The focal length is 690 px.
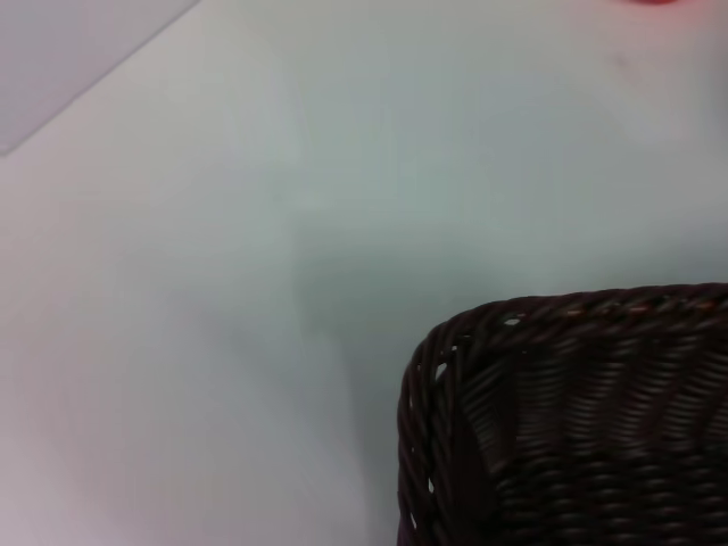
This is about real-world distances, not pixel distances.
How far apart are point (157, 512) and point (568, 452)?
6.76 inches

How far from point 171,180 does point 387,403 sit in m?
0.155

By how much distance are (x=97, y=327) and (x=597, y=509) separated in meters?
0.231

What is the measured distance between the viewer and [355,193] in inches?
13.47

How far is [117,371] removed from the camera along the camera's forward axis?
0.314 metres

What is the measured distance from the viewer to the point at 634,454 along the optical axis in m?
0.289

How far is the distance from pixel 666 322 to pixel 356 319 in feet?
0.429

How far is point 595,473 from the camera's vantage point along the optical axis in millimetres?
286

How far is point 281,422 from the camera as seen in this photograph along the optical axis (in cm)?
30.3

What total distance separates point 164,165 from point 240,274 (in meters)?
0.075

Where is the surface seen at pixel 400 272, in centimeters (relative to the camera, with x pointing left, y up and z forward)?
(-2.1, 0.2, 32.8)

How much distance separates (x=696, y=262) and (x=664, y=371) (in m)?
0.076

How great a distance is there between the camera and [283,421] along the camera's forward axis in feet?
0.996

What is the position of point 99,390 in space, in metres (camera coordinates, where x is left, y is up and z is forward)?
(0.114, -0.051, 0.311)

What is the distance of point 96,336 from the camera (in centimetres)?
32.1

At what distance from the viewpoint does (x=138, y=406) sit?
307mm

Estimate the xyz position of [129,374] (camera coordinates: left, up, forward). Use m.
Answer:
(0.102, -0.044, 0.313)

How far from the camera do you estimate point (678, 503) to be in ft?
0.921
